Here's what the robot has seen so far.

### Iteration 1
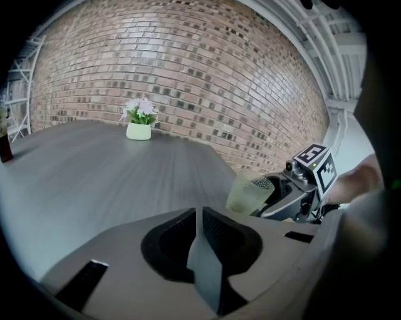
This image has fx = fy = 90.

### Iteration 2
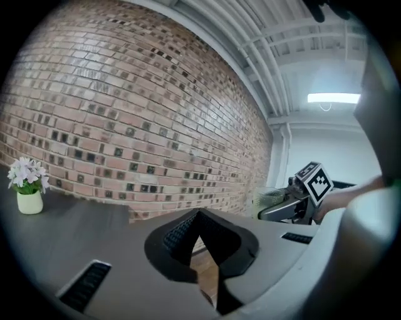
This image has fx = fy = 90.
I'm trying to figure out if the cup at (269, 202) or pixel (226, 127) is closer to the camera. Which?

The cup at (269, 202)

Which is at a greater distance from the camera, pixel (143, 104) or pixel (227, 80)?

Pixel (227, 80)

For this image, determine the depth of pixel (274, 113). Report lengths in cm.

Approximately 185.2 cm

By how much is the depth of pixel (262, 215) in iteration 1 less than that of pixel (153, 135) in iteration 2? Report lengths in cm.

40.2 cm

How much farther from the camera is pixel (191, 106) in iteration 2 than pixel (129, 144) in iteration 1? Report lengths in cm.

30.1 cm

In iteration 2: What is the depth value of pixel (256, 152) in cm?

Approximately 153.2 cm

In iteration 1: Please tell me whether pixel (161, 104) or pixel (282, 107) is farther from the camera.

Pixel (282, 107)

